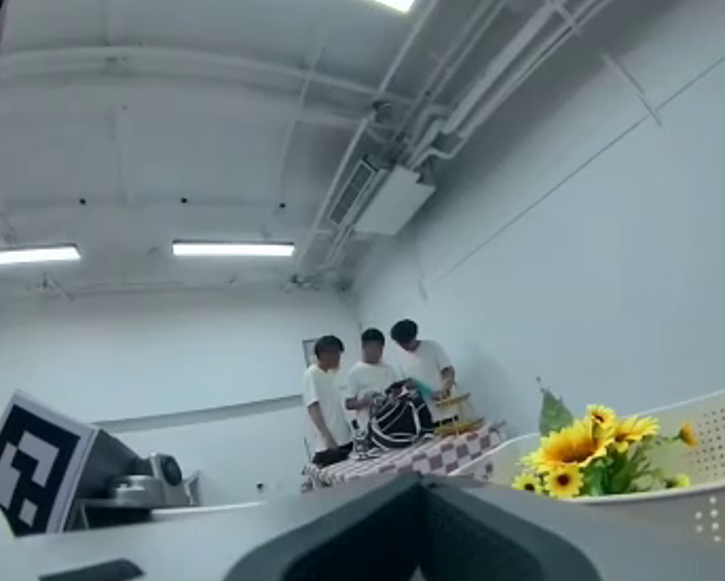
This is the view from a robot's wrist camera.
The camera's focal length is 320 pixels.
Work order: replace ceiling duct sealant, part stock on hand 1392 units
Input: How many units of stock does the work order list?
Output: The work order lists 1392 units on hand.
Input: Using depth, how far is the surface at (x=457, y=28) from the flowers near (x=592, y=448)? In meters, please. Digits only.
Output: 2.87
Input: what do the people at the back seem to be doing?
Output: Handling items at a table
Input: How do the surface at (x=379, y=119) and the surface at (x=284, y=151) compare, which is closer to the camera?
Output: surface at (x=379, y=119)
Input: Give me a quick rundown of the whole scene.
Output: Three people in white shirts stand around a table with a checked cloth and a black-and-white striped bag on it, in a plain white room with exposed ceiling pipes. Yellow artificial-looking flowers sit by a pale perforated basket at the right, and a black-and-white square marker is at the left. Dark gripper parts show along the bottom edge.
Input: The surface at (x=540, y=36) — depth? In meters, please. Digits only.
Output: 1.43
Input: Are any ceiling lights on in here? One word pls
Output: Yes
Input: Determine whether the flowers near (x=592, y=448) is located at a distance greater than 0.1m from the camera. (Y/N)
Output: Y
